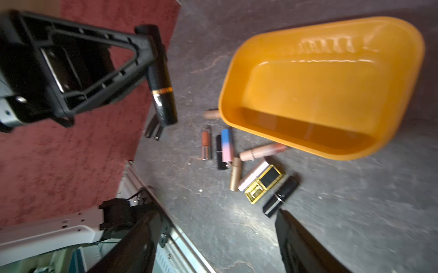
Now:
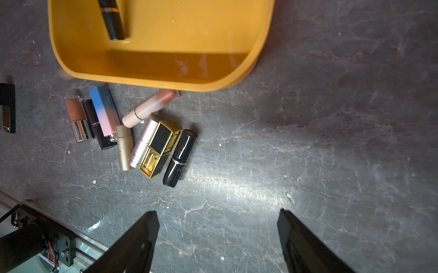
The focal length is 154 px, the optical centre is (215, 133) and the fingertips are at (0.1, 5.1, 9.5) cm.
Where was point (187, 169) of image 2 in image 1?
[283, 208]
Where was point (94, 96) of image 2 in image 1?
[224, 134]
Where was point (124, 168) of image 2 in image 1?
[231, 188]
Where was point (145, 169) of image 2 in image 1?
[249, 195]
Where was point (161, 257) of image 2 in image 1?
out of view
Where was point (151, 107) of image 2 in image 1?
[266, 152]
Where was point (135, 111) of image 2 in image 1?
[252, 151]
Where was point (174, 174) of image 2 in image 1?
[274, 208]
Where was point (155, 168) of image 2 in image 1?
[259, 197]
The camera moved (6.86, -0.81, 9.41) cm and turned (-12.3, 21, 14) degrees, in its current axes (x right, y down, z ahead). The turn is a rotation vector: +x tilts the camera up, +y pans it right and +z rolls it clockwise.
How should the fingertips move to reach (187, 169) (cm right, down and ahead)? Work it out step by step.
Match in image 1: (283, 208)
Lens distortion: small
With the camera's turn undone = (283, 208) rotated by (12.3, -21, -14) degrees = (230, 156)
Shift in x = 230 - 187 = 43 px
Pixels from centre = 230 - 215 = 15 px
Depth = (focal length × move right - pixels from centre × move ahead) / shift = (154 × 6.86 - 15 × 9.41) / 43 = (1056.44 - 141.15) / 43 = 915.29 / 43 = 21.3 cm
Right of the camera ≈ -4.0 cm
Down from the camera ≈ 4.7 cm
From the fingertips = (right, down, depth) - fingertips = (-4.0, 4.7, 21.3) - (0.1, 5.1, 9.5) = (-4.1, -0.4, 11.8) cm
Would the fingertips close on that exact spot? no
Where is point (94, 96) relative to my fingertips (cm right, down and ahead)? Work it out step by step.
Match in image 1: (224, 134)
Lens distortion: small
With the camera's turn undone = (224, 134) rotated by (12.3, -21, -14) degrees = (162, 105)
Shift in x = 162 - 94 = 68 px
Pixels from centre = 162 - 215 = -53 px
Depth = (focal length × move right - pixels from centre × move ahead) / shift = (154 × 6.86 - (-53) × 9.41) / 68 = (1056.44 - (-498.73)) / 68 = 1555.17 / 68 = 22.9 cm
Right of the camera ≈ -18.1 cm
Down from the camera ≈ -5.1 cm
From the fingertips = (right, down, depth) - fingertips = (-18.1, -5.1, 22.9) - (0.1, 5.1, 9.5) = (-18.2, -10.2, 13.4) cm
Would the fingertips close on that exact spot? no
